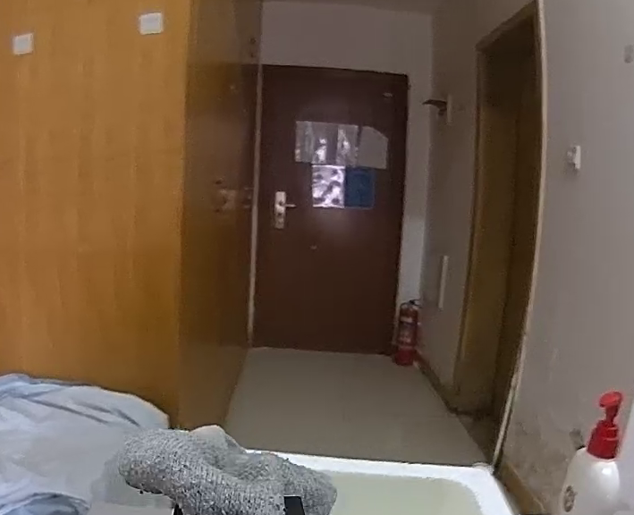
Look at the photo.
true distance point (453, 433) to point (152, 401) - 1.76 m
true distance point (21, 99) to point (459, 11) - 2.76 m
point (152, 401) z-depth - 1.39 m
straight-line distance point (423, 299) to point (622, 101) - 2.46 m
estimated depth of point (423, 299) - 3.81 m
